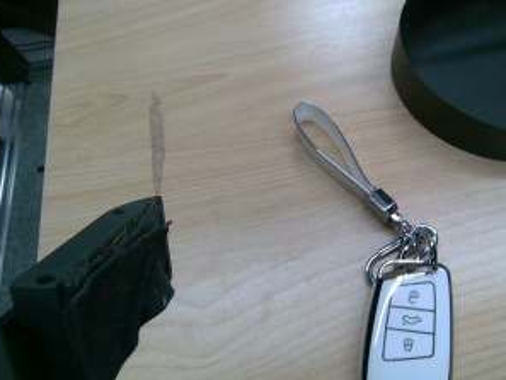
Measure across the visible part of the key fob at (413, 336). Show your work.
True size ≈ 3.9 cm
Edge pixels: (365, 336), (450, 336)
Size in the image = 450 - 365 = 85 px
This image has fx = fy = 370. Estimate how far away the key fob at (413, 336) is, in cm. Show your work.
Distance from the camera = focal length · true size / size in the image = 370 · 3.9 / 85 = 17.0 cm
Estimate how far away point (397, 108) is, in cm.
24.7
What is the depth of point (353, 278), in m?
0.199
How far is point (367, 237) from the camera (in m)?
0.209
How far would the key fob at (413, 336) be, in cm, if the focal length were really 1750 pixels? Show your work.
Distance from the camera = focal length · true size / size in the image = 1750 · 3.9 / 85 = 80.3 cm
